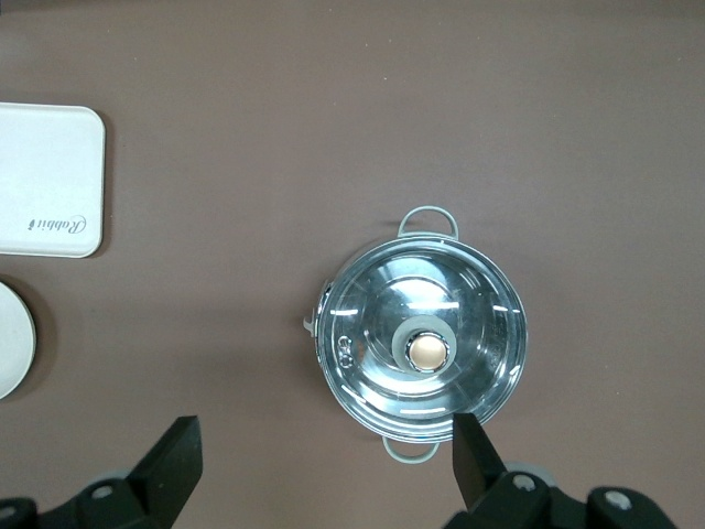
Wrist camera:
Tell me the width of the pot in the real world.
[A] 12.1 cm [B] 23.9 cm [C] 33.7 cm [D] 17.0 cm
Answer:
[B]
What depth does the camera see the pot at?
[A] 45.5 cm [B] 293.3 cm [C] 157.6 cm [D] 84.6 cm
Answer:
[A]
